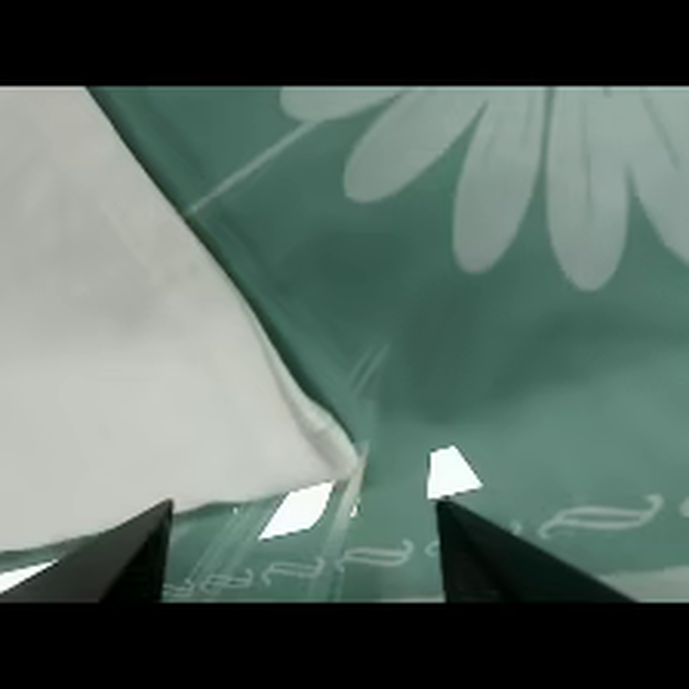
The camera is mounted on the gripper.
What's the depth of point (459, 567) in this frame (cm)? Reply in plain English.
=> In camera coordinates, point (459, 567) has a depth of 17.6 centimetres.
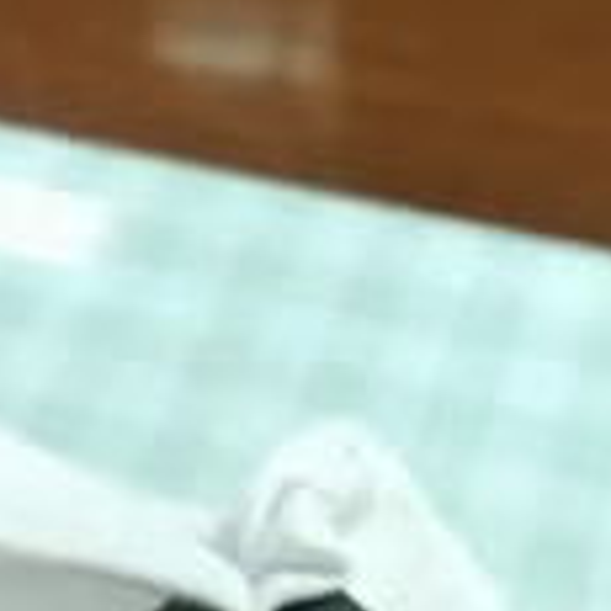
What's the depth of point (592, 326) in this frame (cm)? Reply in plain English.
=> In camera coordinates, point (592, 326) has a depth of 78.9 centimetres.
